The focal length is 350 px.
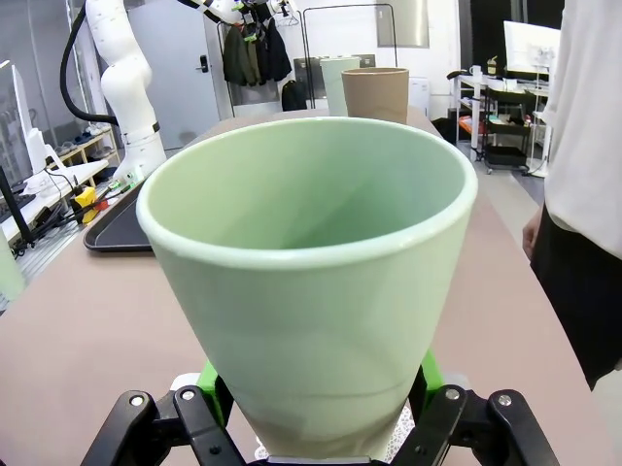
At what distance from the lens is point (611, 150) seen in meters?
0.34

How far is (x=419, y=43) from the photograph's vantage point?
347.9 cm

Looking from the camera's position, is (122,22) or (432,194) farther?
(122,22)

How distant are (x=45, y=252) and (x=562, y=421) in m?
1.04

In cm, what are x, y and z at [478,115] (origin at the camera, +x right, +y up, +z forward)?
(140.9, 108.5, 263.4)

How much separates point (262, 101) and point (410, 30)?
195.9 centimetres

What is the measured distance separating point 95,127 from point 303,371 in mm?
3973

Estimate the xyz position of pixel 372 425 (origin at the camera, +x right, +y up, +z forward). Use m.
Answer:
(0.018, -0.055, 0.096)

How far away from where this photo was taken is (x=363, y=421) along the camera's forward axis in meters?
0.09

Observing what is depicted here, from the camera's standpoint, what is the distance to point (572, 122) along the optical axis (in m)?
0.42

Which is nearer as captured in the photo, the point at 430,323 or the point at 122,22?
the point at 430,323

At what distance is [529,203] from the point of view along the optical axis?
219.1cm

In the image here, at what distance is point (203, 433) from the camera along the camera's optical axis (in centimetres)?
8.1

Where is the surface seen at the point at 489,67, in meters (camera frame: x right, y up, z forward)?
(1.787, 1.773, 2.948)

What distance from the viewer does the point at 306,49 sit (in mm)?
3623

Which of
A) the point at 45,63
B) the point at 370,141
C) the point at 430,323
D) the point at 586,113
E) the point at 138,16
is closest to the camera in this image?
the point at 430,323

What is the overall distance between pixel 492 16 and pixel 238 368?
4901 millimetres

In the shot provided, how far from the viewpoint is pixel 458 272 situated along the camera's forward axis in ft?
1.00

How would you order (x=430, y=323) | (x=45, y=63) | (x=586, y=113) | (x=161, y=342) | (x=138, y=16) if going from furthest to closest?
(x=138, y=16)
(x=45, y=63)
(x=586, y=113)
(x=161, y=342)
(x=430, y=323)

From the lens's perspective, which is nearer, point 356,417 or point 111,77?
point 356,417

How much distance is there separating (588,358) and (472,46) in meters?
4.38

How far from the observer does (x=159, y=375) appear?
0.24m

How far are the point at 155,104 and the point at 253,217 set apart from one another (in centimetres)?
450.4
